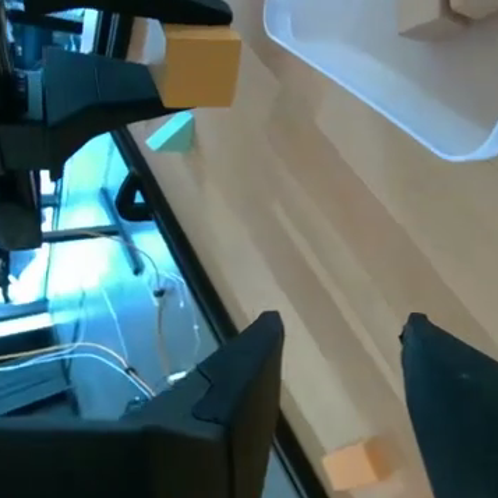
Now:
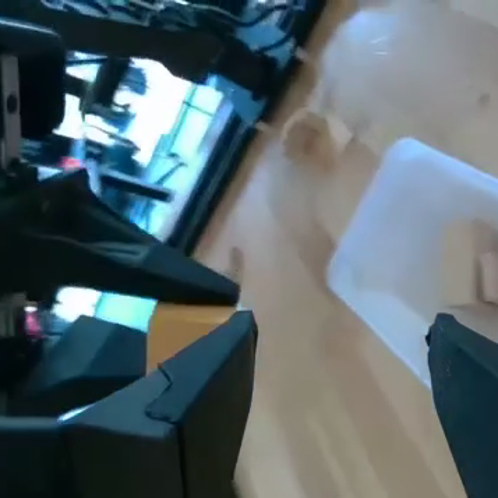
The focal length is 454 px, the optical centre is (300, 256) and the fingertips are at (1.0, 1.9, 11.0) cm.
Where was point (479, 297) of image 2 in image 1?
[445, 7]
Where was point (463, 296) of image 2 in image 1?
[426, 11]
